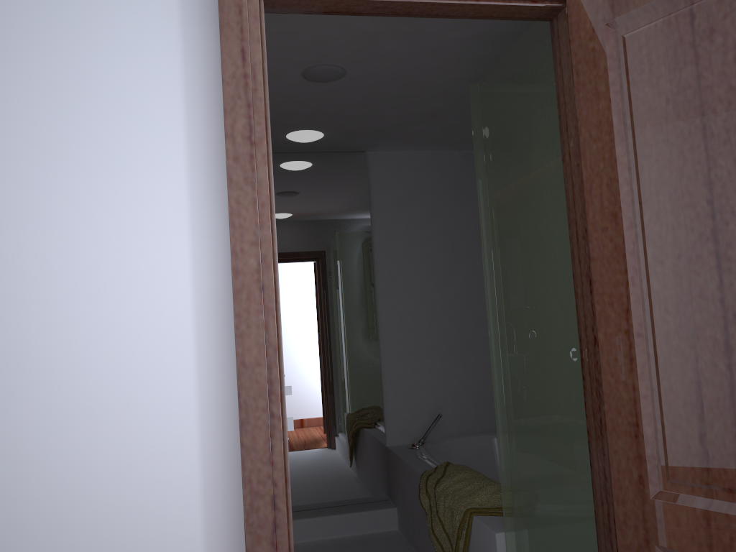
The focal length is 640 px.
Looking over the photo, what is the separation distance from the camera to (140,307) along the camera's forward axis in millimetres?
1244

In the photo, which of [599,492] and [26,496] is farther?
[599,492]

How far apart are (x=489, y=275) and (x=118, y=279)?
140 centimetres

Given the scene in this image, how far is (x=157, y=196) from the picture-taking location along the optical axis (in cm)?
127

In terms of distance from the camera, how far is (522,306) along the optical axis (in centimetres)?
207

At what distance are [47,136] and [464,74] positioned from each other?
2097 millimetres

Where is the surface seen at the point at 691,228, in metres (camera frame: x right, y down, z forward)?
(0.61, -0.09, 1.20)

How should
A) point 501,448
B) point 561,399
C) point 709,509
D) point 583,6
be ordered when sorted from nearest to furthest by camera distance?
point 709,509 → point 583,6 → point 561,399 → point 501,448

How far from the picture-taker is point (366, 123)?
3.54 m

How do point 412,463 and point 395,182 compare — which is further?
point 395,182

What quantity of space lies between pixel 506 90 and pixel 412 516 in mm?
2300

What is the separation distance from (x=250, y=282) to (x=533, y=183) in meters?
1.06

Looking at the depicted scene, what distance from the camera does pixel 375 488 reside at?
391 cm

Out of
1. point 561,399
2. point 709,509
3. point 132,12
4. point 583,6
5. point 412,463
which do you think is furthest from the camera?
point 412,463

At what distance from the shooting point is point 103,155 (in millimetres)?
1256

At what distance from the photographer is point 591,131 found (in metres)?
1.37

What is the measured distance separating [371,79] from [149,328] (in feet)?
6.53

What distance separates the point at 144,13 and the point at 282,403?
0.84 m

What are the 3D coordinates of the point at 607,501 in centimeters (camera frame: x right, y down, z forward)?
(52, 49, 139)

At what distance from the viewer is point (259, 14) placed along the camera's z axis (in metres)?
1.29

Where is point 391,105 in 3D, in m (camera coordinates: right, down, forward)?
(0.12, -0.88, 3.27)

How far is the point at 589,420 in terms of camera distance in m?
1.51

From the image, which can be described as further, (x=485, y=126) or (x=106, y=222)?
(x=485, y=126)
